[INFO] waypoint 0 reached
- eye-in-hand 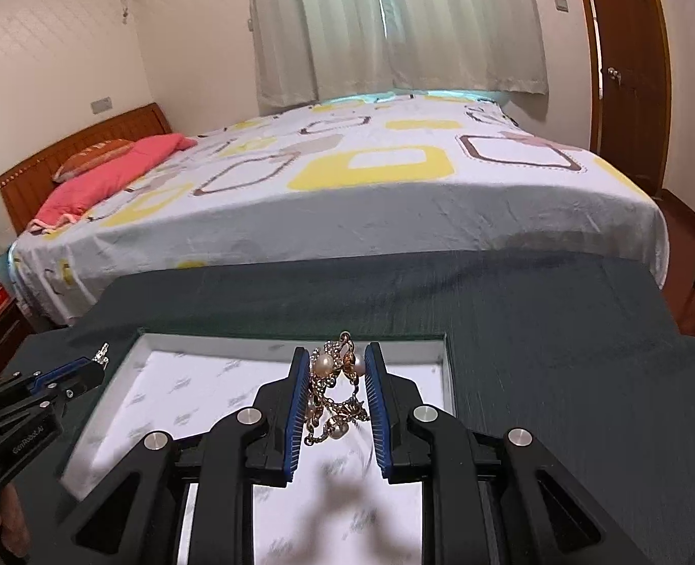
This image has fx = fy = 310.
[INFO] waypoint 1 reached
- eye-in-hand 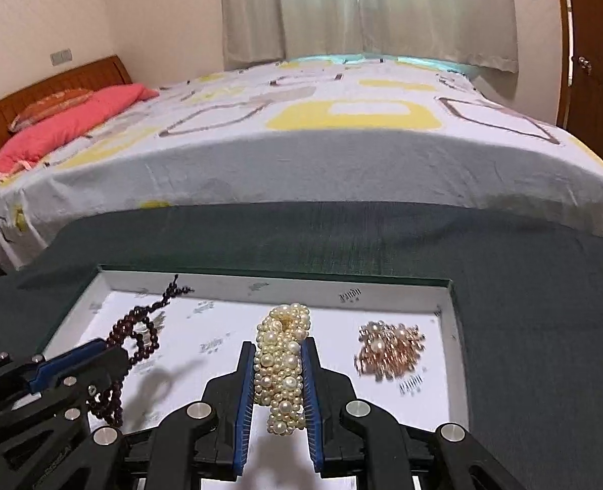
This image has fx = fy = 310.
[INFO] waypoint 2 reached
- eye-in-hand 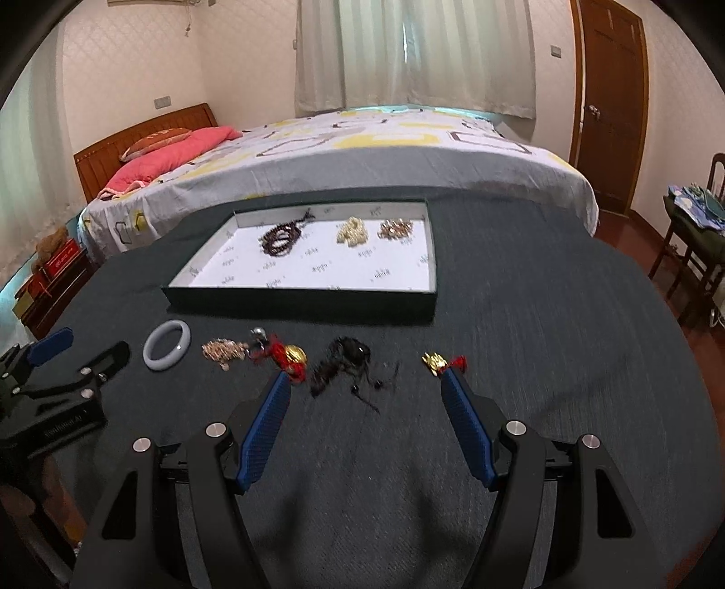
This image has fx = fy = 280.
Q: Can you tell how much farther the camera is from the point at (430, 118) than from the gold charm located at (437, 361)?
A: ~0.875 m
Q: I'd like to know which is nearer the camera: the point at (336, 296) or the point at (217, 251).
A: the point at (336, 296)
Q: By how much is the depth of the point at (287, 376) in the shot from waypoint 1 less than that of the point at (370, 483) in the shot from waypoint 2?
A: 0.035 m
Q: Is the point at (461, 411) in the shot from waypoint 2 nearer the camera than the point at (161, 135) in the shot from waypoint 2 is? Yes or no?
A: yes
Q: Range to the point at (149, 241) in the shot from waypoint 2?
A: ~0.764 m
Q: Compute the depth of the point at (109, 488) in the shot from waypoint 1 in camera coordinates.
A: ~0.041 m
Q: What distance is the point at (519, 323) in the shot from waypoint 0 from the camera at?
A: ~0.282 m
